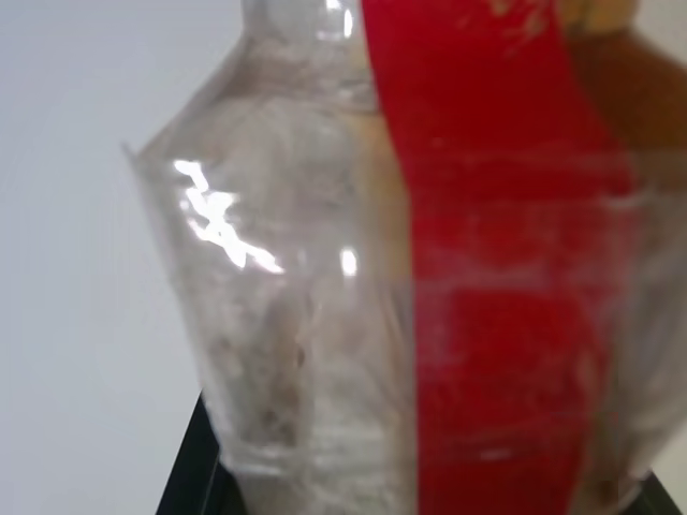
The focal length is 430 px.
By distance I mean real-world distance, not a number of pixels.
* **range the spot at pixel column 185, row 462 to the spot at pixel column 205, row 487:** 0.8 cm
* **sensor-to-spot at pixel column 205, row 487 distance:** 6.1 cm
* **the spot at pixel column 185, row 462 depth from viewpoint:** 6.7 cm
